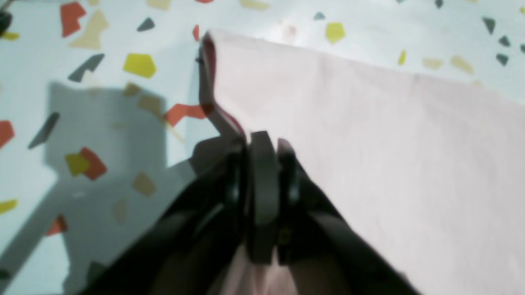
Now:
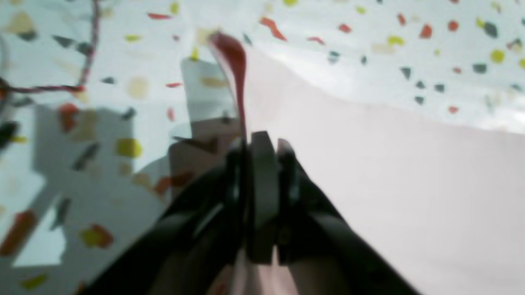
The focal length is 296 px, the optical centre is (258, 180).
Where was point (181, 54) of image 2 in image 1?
out of view
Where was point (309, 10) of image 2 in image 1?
out of view
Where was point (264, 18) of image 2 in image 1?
out of view
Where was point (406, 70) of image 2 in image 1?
[490, 22]
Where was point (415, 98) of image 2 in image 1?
[498, 57]
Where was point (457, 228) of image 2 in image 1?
out of view
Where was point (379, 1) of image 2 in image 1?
out of view
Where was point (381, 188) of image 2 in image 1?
[443, 158]
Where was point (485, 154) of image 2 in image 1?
out of view
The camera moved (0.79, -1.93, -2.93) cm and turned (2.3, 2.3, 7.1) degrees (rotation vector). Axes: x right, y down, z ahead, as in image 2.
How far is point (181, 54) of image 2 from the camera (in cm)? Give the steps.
Same point in image 1: out of view, so can't triangulate
Depth ≈ 16.5 cm
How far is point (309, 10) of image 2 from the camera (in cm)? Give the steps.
Same point in image 1: out of view, so can't triangulate
Depth ≈ 19.0 cm
